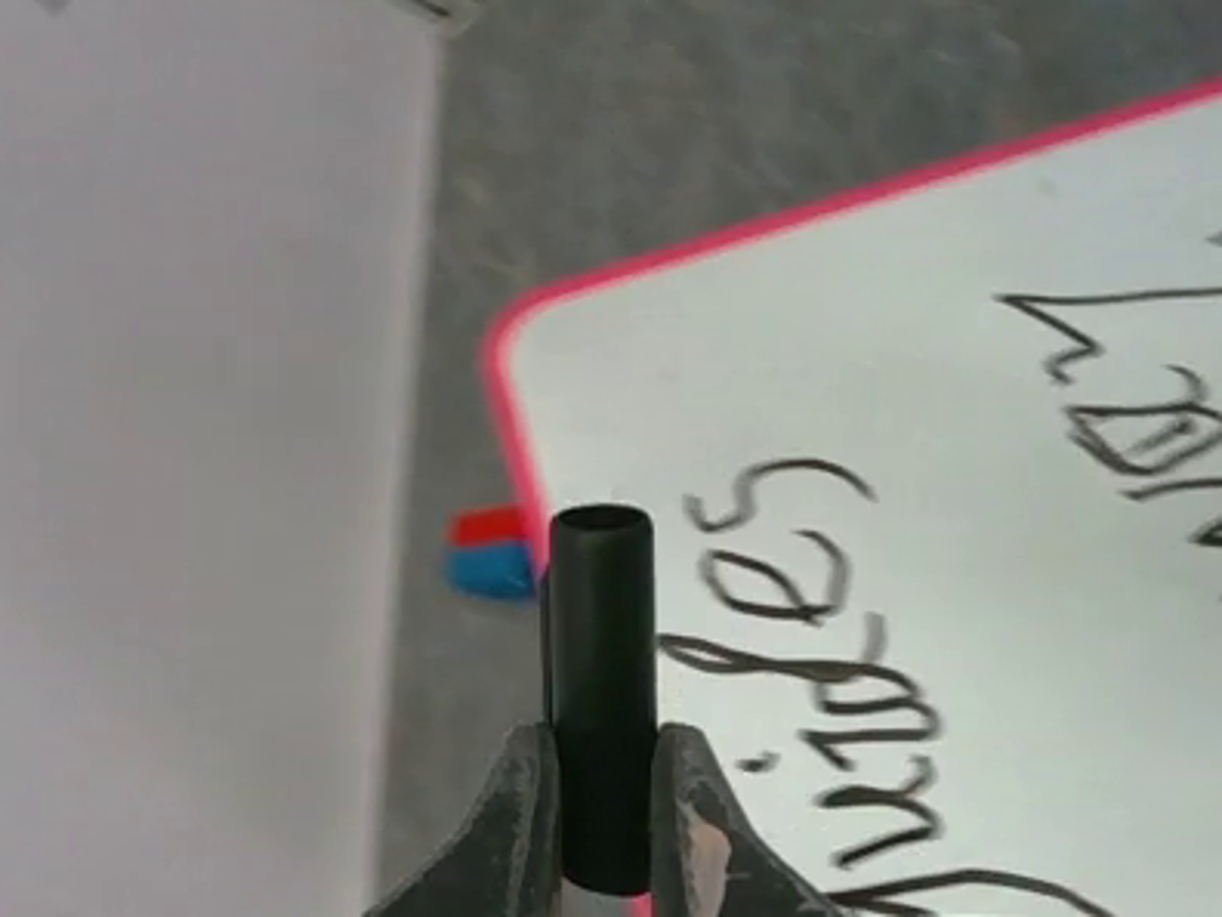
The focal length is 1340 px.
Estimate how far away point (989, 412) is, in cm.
36.6
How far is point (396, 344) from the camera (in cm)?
87.2
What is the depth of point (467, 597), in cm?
76.2
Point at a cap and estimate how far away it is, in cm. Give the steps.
Pixel: (597, 619)
Edge pixels: (598, 504), (598, 893)
Size in pixels = 893 - 504 = 389 px
Physical size ≈ 4.1 cm
Distance = focal length * physical size / size in pixels = 1340 * 4.1 / 389 = 14.1 cm
